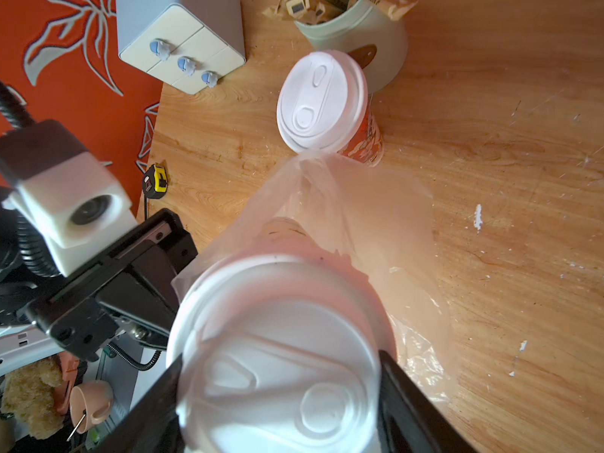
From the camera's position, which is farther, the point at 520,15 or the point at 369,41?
the point at 520,15

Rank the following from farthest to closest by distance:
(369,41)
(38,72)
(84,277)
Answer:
(38,72) → (369,41) → (84,277)

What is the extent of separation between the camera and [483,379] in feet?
1.060

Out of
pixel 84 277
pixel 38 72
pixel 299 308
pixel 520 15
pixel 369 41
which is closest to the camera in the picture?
pixel 299 308

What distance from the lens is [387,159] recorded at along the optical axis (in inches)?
14.72

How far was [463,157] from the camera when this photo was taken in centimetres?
33.2

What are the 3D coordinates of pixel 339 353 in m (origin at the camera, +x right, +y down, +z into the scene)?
(0.012, 0.039, 0.086)

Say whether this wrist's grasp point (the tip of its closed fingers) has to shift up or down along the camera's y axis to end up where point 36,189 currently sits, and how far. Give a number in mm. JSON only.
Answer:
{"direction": "up", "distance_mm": 63}

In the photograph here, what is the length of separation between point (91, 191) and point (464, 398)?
427 mm

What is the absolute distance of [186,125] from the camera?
0.588m

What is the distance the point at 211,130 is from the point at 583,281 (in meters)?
0.610

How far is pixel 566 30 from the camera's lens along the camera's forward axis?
0.949ft

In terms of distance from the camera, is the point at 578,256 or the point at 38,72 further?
the point at 38,72

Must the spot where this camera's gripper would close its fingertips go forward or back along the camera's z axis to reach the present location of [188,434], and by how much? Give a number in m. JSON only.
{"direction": "back", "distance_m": 0.018}

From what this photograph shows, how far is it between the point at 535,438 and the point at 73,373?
1038 mm

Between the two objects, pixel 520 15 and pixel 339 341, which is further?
pixel 520 15

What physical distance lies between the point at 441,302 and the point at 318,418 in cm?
31.2

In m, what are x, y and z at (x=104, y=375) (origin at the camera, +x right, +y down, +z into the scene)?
(-0.628, 0.439, 0.768)

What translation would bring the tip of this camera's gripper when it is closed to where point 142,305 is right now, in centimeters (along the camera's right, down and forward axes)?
(-9.4, -0.3, 5.8)

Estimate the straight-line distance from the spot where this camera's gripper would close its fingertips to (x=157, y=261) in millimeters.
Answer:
119

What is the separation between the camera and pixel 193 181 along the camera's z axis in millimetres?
575

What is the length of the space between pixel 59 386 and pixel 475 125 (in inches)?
45.82

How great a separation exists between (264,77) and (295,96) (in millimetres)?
297

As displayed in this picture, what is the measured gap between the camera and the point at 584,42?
283 mm

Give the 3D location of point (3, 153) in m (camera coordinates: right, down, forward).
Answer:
(-0.126, -0.029, 0.097)

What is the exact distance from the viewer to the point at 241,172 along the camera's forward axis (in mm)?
506

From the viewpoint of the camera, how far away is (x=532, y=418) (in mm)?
303
